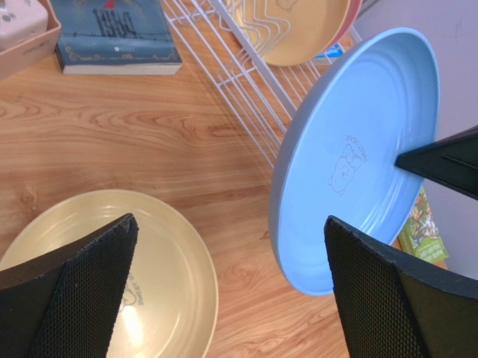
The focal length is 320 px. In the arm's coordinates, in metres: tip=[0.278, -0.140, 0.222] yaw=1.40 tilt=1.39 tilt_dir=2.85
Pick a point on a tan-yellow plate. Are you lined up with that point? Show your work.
Tan-yellow plate: pixel (168, 314)
Spot straight below the gripper: (107, 285)
Error right in the picture ≈ 0.065 m
Error up in the picture ≈ -0.022 m
Picture right, in the arm's axes = (cos(yaw), sin(yaw)) = (cos(1.40), sin(1.40)) = (0.170, 0.985)
Picture up, in the arm's axes = (-sin(yaw), cos(yaw)) = (-0.985, 0.170)
Move = error right × picture right + error up × picture up = 0.065 × (0.170, 0.985) + (-0.022) × (-0.985, 0.170) = (0.033, 0.060) m
Target = tip + move = (0.278, -0.140) + (0.033, 0.060) = (0.311, -0.080) m
Length of the move = √(0.033² + 0.060²) = 0.068 m
Lined up (within 0.02 m)? 0.068 ≥ 0.02, so no
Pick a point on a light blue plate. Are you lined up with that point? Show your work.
Light blue plate: pixel (367, 115)
Spot straight below the gripper: (107, 285)
Error right in the picture ≈ 0.114 m
Error up in the picture ≈ 0.105 m
Picture right, in the arm's axes = (cos(yaw), sin(yaw)) = (cos(1.40), sin(1.40)) = (0.170, 0.985)
Picture up, in the arm's axes = (-sin(yaw), cos(yaw)) = (-0.985, 0.170)
Move = error right × picture right + error up × picture up = 0.114 × (0.170, 0.985) + 0.105 × (-0.985, 0.170) = (-0.084, 0.130) m
Target = tip + move = (0.278, -0.140) + (-0.084, 0.130) = (0.194, -0.010) m
Length of the move = √((-0.084)² + 0.130²) = 0.155 m
Lined up (within 0.02 m)? 0.155 ≥ 0.02, so no
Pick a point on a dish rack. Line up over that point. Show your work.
Dish rack: pixel (254, 93)
Spot straight below the gripper: (107, 285)
Error right in the picture ≈ 0.178 m
Error up in the picture ≈ 0.324 m
Picture right, in the arm's axes = (cos(yaw), sin(yaw)) = (cos(1.40), sin(1.40)) = (0.170, 0.985)
Picture up, in the arm's axes = (-sin(yaw), cos(yaw)) = (-0.985, 0.170)
Move = error right × picture right + error up × picture up = 0.178 × (0.170, 0.985) + 0.324 × (-0.985, 0.170) = (-0.289, 0.230) m
Target = tip + move = (0.278, -0.140) + (-0.289, 0.230) = (-0.011, 0.090) m
Length of the move = √((-0.289)² + 0.230²) = 0.369 m
Lined up already (within 0.02 m)? 0.369 ≥ 0.02, so no
